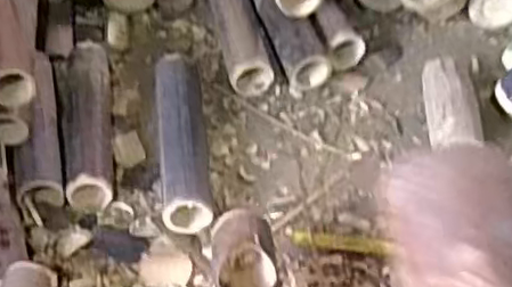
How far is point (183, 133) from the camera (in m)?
0.879
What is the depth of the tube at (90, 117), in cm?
94.1
